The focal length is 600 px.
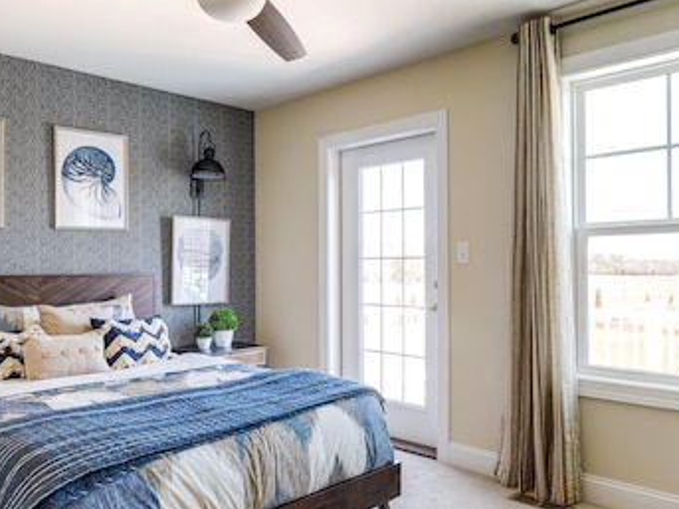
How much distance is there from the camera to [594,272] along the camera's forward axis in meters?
3.38

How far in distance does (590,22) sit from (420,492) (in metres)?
2.67

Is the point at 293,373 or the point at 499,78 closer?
the point at 293,373

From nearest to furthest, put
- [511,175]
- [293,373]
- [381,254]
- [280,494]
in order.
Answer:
[280,494], [293,373], [511,175], [381,254]

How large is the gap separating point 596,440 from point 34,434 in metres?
2.75

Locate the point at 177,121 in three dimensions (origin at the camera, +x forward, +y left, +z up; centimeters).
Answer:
(458, 126, 102)

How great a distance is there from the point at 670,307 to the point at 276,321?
2858 millimetres

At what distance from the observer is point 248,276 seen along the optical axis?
201 inches

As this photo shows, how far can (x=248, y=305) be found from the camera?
16.7 feet

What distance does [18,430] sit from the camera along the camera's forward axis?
79.2 inches

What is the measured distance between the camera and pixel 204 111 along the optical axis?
479cm

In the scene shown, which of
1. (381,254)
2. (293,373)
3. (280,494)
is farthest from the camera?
(381,254)

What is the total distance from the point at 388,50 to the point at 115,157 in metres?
2.01

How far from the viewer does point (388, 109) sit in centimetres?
423

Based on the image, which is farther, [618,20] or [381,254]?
[381,254]

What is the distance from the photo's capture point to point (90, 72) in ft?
13.2

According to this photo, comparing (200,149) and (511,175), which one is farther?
(200,149)

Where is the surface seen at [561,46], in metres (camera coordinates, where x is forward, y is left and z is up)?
(3.40, -1.19, 1.12)

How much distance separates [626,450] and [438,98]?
2318 millimetres

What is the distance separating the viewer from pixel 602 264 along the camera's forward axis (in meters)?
3.35

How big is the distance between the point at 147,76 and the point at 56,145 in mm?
794

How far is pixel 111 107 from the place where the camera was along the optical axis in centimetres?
419

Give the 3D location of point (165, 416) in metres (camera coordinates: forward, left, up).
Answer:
(2.23, 0.67, -0.62)
